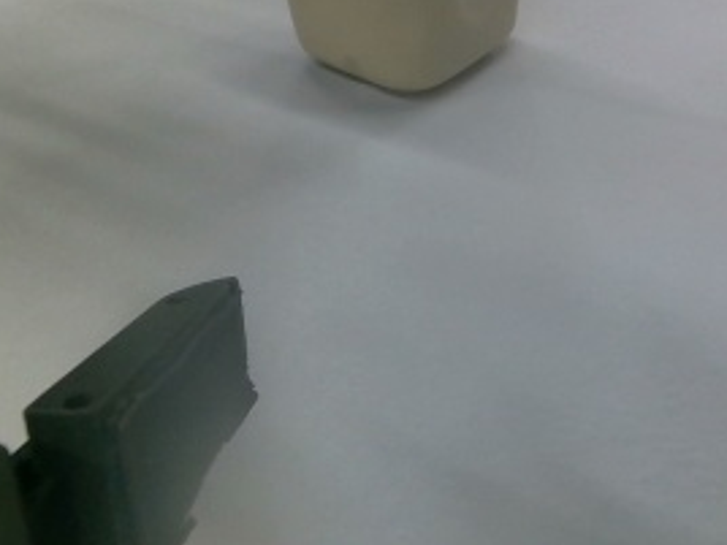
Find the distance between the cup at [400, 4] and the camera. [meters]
around 0.21 m
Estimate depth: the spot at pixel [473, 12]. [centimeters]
around 23 cm
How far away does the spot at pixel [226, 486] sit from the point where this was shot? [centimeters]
around 14 cm
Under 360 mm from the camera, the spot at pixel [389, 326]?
yes
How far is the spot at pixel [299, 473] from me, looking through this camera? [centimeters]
around 14 cm
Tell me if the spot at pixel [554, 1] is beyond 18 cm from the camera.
yes
